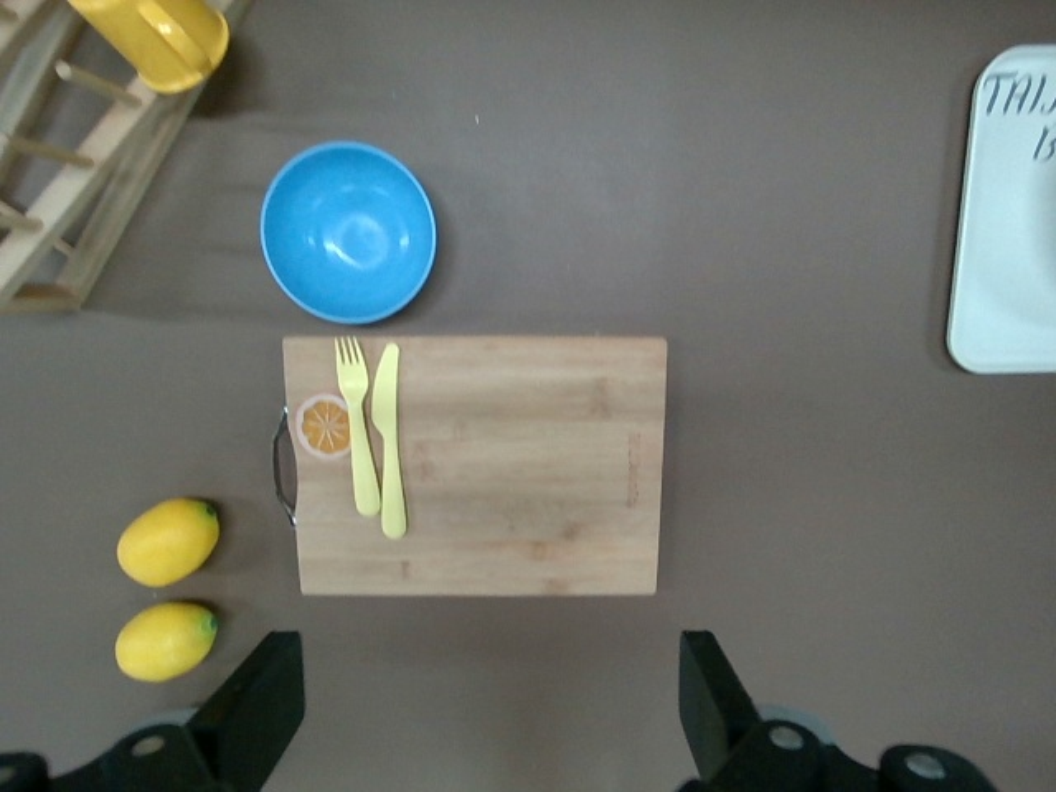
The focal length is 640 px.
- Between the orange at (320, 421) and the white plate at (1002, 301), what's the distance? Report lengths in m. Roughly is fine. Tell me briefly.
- roughly 0.61m
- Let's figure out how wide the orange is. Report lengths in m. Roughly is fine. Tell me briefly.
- 0.05m or so.
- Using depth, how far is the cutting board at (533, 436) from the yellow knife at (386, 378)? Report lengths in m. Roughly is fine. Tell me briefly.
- About 0.14m apart.
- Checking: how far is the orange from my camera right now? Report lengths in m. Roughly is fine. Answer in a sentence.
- It's 0.56m away.
